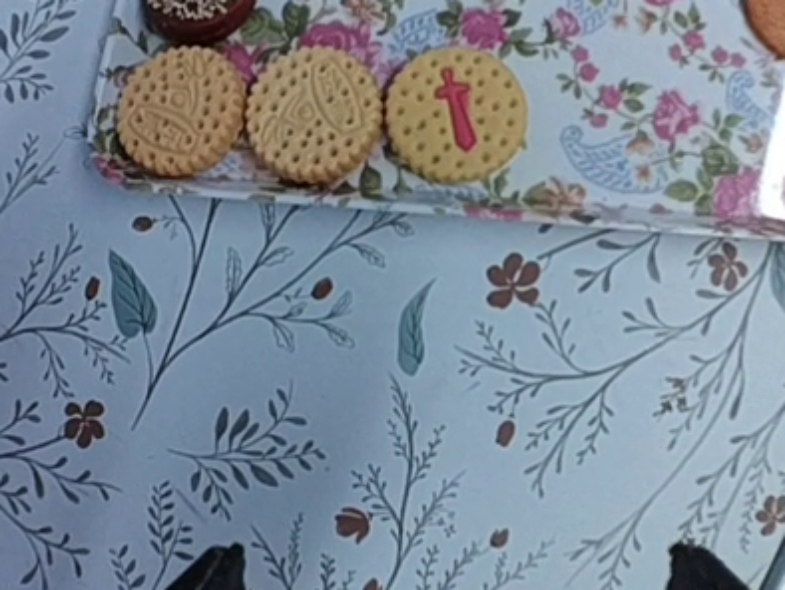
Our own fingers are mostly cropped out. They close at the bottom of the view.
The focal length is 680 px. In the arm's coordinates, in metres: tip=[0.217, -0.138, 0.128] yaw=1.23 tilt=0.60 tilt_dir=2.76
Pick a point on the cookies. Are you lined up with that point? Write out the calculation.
Cookies: at (315, 114)
Spot straight below the gripper: (447, 456)
Gap right in the image ≈ -0.044 m
Gap up in the image ≈ 0.113 m
Image right, in the arm's axes = (cos(yaw), sin(yaw)) = (cos(1.23), sin(1.23)) = (0.334, 0.942)
Image up, in the arm's axes = (-sin(yaw), cos(yaw)) = (-0.942, 0.334)
Move = gap right · image right + gap up · image up = -0.044 · (0.334, 0.942) + 0.113 · (-0.942, 0.334) = (-0.121, -0.004) m
New position = tip + move = (0.217, -0.138) + (-0.121, -0.004) = (0.096, -0.142) m
Length of the move = √((-0.121)² + (-0.004)²) = 0.121 m
Lined up (within 0.02 m)? 0.121 ≥ 0.02, so no
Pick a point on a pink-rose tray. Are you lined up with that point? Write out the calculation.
Pink-rose tray: at (620, 10)
Spot straight below the gripper: (447, 456)
Gap right in the image ≈ 0.063 m
Gap up in the image ≈ 0.159 m
Image right, in the arm's axes = (cos(yaw), sin(yaw)) = (cos(1.23), sin(1.23)) = (0.334, 0.942)
Image up, in the arm's axes = (-sin(yaw), cos(yaw)) = (-0.942, 0.334)
Move = gap right · image right + gap up · image up = 0.063 · (0.334, 0.942) + 0.159 · (-0.942, 0.334) = (-0.129, 0.112) m
New position = tip + move = (0.217, -0.138) + (-0.129, 0.112) = (0.088, -0.026) m
Length of the move = √((-0.129)² + 0.112²) = 0.171 m
Lined up (within 0.02 m)? 0.171 ≥ 0.02, so no
